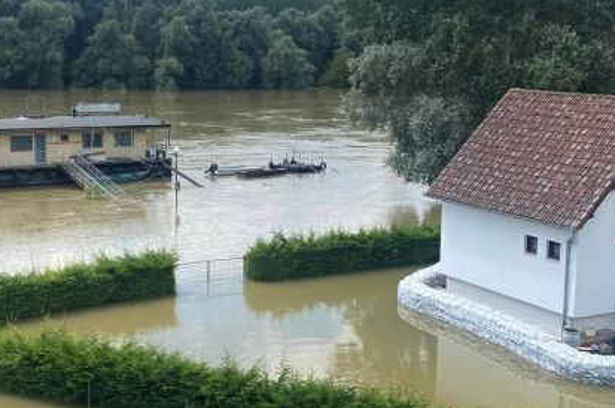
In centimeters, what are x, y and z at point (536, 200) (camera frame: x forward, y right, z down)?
(2712, 584, -8)

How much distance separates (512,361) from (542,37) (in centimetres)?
1804

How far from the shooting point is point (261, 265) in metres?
32.9

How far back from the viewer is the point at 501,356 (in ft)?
87.3

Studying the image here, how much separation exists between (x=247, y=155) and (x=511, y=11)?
24531 millimetres

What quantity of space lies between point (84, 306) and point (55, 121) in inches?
1046

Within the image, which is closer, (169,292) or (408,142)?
(169,292)

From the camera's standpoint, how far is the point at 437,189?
30.1 m

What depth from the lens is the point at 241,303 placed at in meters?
30.6

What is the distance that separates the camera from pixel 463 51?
135 feet

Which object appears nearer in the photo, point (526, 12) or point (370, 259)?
point (370, 259)

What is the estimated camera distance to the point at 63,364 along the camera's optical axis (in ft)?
68.1

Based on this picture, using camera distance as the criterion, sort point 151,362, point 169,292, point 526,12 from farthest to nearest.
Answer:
point 526,12, point 169,292, point 151,362

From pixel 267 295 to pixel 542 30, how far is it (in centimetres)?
1680

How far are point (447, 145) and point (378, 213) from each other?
653 centimetres

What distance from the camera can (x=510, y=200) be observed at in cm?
2788

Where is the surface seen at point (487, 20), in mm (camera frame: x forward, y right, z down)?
(41195, 6938, -7089)

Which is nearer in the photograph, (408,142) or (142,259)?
(142,259)

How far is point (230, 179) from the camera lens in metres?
54.5

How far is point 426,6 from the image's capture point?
42998 mm

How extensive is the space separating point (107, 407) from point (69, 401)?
2.93 ft

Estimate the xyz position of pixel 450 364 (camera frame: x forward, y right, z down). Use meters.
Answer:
(26.21, 3.55, 3.99)

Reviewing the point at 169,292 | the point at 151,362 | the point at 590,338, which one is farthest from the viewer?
the point at 169,292
